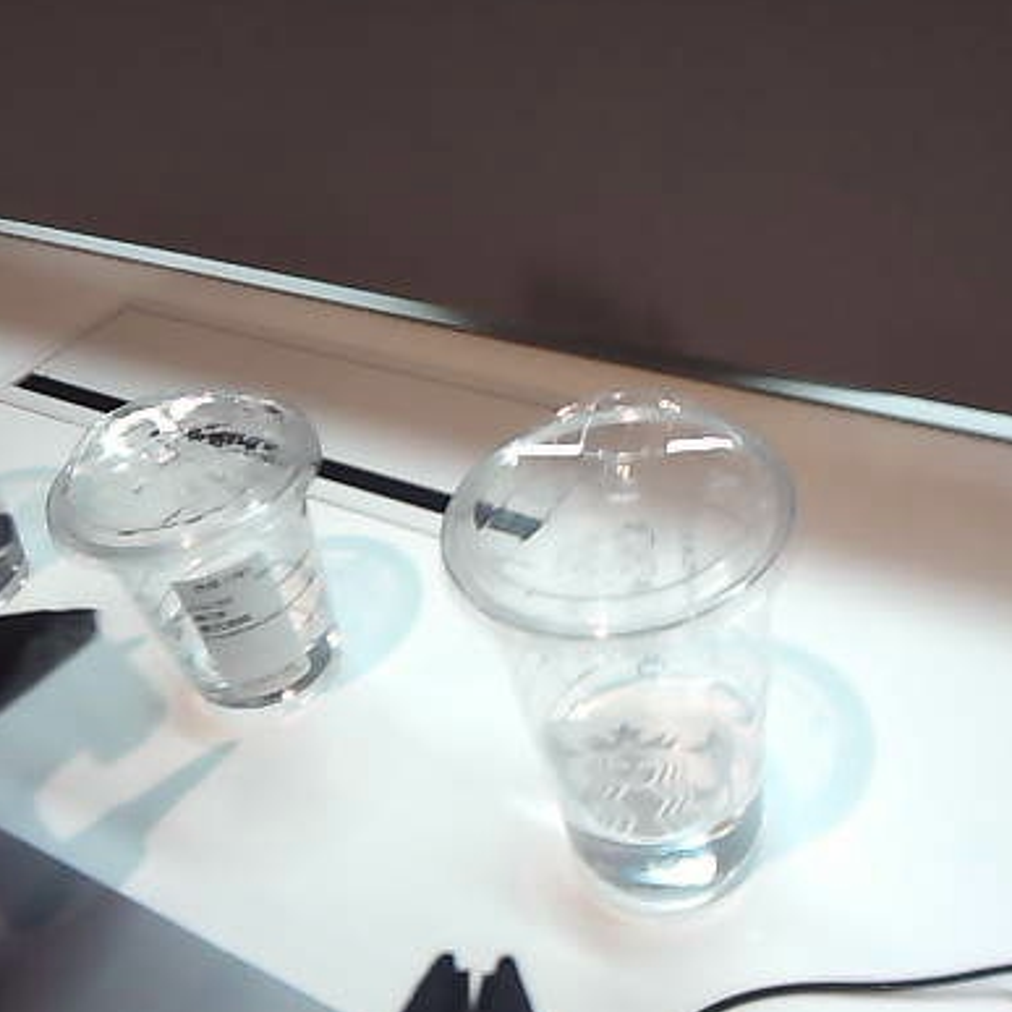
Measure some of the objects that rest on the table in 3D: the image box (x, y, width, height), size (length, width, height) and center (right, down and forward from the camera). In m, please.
clear plastic cup: [442, 392, 353, 518]; [0.087, 0.076, 0.151]; [0.042, 0.056, 0.354] m

